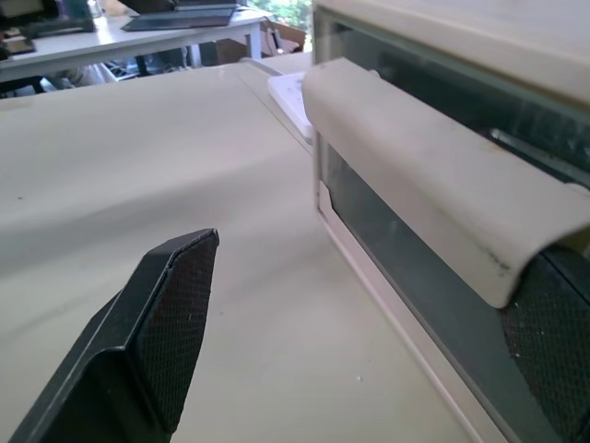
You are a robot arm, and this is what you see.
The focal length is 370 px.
Determine whether pixel [401, 205] is located at a distance greater than 6 cm from the camera. Return JSON.
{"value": true}
distance from camera to the white bar handle at [415, 176], in cm? Return JSON.
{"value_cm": 10.9}
I'd like the distance from the camera to pixel [509, 223]. Measure in cm. Return JSON.
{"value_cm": 8.0}
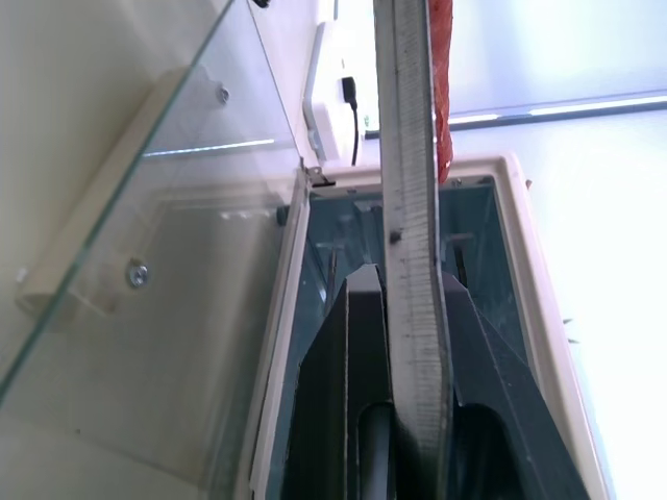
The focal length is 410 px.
Determine whether pixel [374, 215] is located at a distance greater than 70 cm from the camera. Return JSON.
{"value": false}
distance from camera to pixel [480, 372], in cm? Return JSON.
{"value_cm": 6.0}
I'd like the distance from the camera to pixel [513, 289]. Measure in cm. Return JSON.
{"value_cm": 23.2}
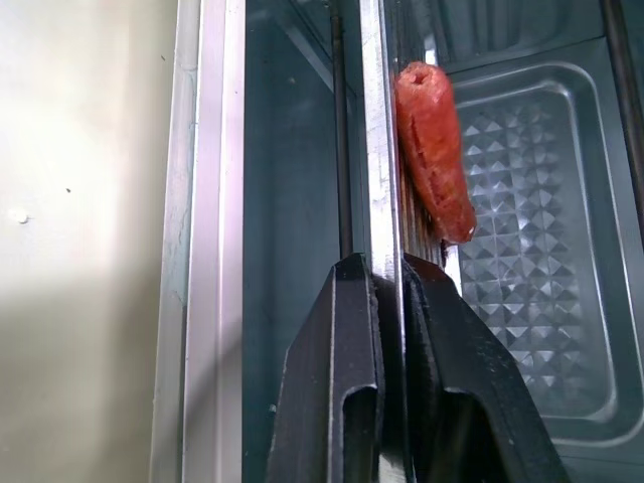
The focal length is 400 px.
Determine whether pixel [424, 442] is located at a distance greater than 9.6 cm from the camera. Return JSON.
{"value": false}
distance from camera to the sausage at [433, 150], in cm? Return JSON.
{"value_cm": 10.6}
I'd like the distance from the camera to pixel [598, 392]. Measure in cm. Return JSON.
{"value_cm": 22.0}
